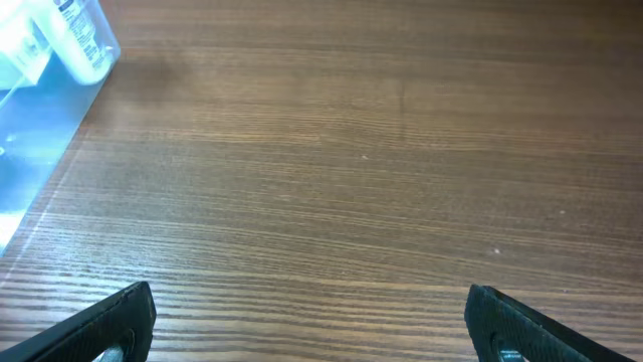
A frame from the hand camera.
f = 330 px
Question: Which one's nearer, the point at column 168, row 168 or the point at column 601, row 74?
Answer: The point at column 168, row 168.

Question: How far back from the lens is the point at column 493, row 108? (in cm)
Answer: Approximately 31.2 centimeters.

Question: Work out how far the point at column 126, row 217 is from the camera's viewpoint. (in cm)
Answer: Approximately 24.2 centimeters.

